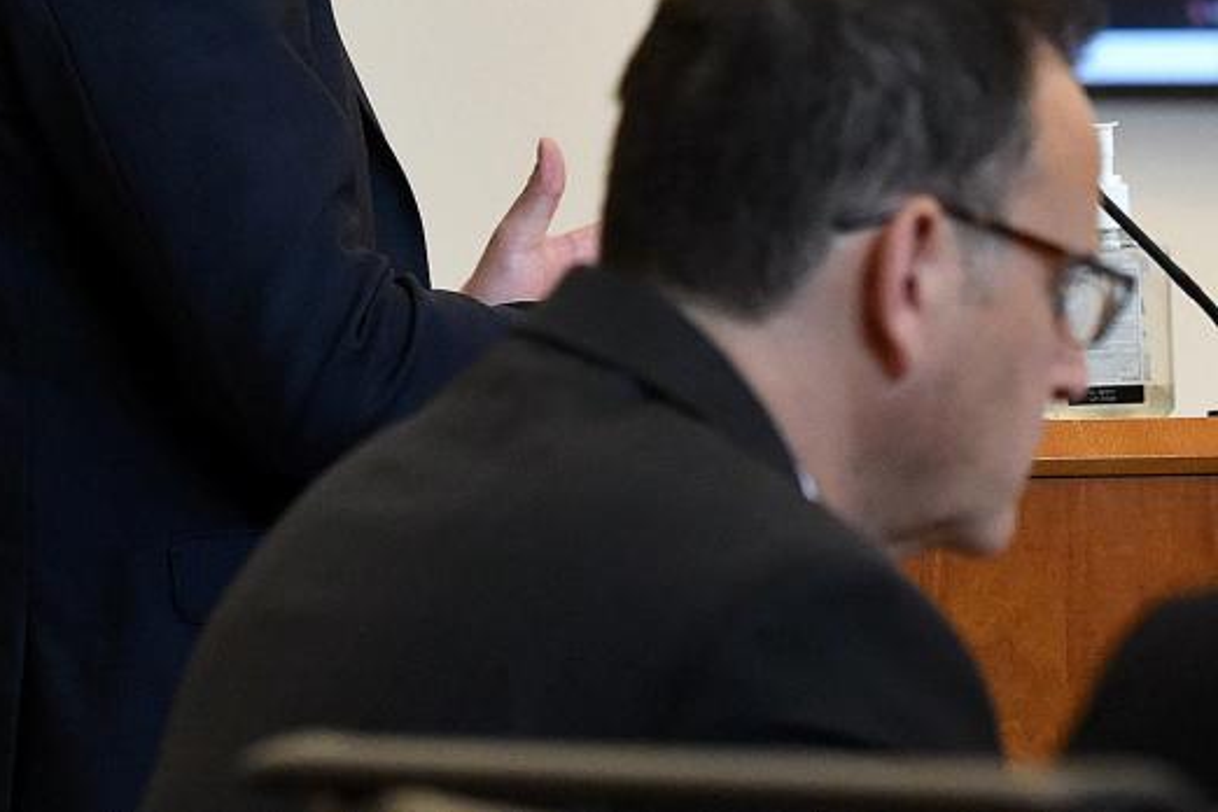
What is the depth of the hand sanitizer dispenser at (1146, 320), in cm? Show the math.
Opposite edges: (1115, 122), (1080, 413)
True size ≈ 22.1 cm
Size in the image = sqrt((1115 - 1080)^2 + (413 - 122)^2) = 293 px
Focal length ≈ 6820 px
Depth = focal length * true size / size in the image = 6820 * 22.1 / 293 = 514.4 cm
